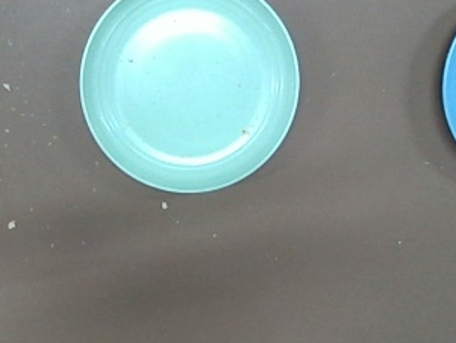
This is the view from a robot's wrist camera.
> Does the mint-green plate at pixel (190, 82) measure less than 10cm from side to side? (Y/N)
N
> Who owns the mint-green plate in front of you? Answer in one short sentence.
I can't tell who owns the plate from this photo.
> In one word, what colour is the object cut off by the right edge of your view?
Blue
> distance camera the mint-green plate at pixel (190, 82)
Measured from the camera, the mint-green plate at pixel (190, 82) is 54.6cm away.
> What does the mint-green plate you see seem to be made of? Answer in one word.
Plastic
